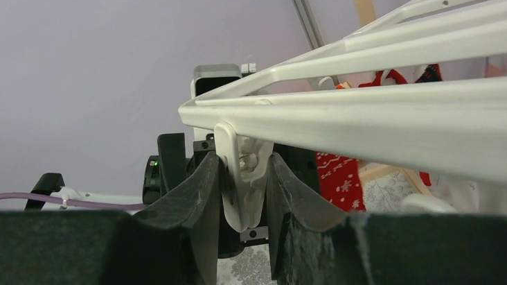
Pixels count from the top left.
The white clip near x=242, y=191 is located 1.6 cm from the end effector's fingertips.
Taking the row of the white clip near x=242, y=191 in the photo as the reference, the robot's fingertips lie above it.
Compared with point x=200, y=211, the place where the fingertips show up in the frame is higher.
